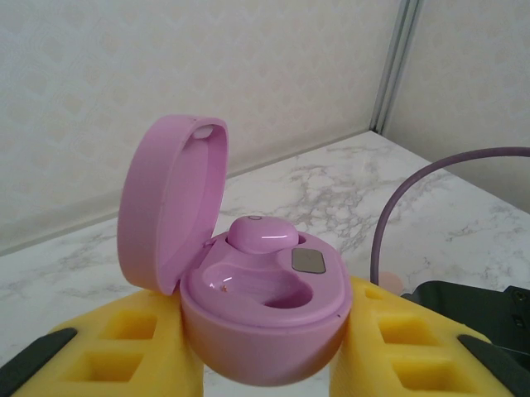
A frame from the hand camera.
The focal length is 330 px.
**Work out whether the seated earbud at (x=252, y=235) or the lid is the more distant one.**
the seated earbud

